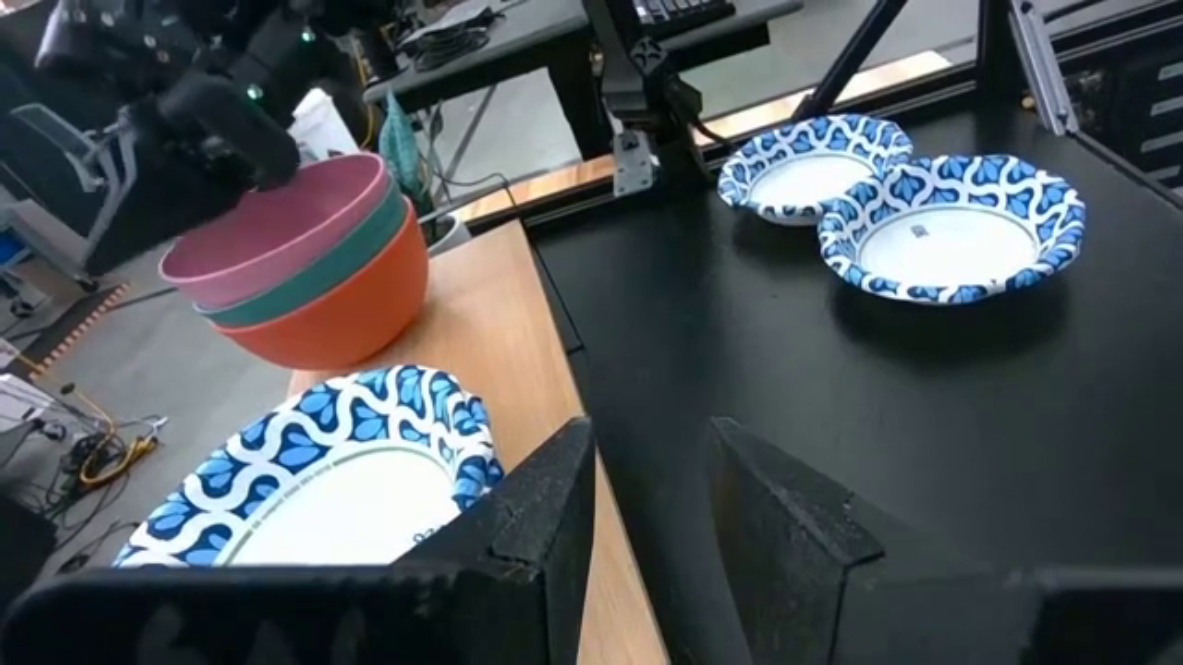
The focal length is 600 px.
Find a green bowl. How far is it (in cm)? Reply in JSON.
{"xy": [372, 233], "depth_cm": 35.6}
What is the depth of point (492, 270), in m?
0.446
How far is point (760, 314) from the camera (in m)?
0.533
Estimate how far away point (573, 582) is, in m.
0.079
